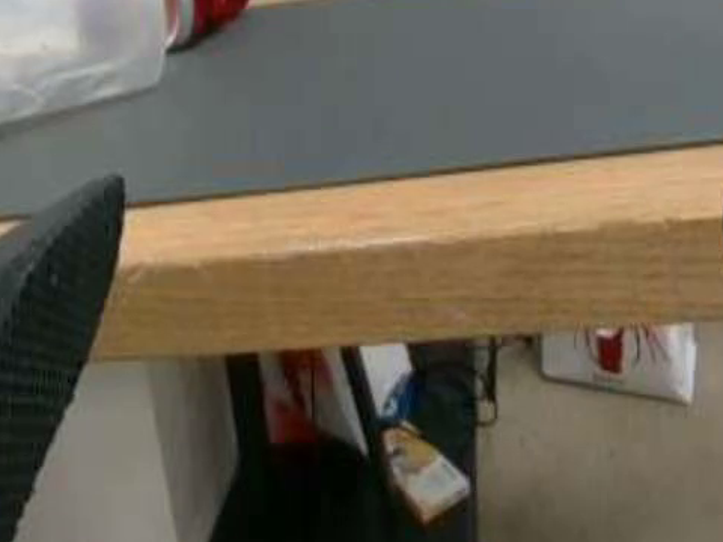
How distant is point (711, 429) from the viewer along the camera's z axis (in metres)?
1.389

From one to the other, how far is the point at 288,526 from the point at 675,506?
2.097 ft

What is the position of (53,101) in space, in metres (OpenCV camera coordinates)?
(-0.143, -0.059, 0.335)

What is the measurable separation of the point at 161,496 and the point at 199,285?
0.958 meters

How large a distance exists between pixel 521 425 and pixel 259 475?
0.545 m

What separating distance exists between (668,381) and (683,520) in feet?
0.902

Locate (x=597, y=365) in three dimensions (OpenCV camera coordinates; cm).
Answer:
(47.7, 13.9, 150.1)

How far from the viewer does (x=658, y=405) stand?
1.464 metres

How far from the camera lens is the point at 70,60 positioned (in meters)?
0.337

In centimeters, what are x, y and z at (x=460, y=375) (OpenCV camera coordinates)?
(19.5, 15.1, 146.5)

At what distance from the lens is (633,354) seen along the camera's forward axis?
1454 millimetres

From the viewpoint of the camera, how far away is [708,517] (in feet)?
4.012

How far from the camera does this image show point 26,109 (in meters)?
0.327

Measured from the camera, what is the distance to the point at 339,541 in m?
1.177

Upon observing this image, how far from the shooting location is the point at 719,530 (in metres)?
1.197

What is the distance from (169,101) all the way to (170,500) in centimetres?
82.5

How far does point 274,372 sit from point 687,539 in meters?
0.721

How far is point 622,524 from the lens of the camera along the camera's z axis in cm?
123.6
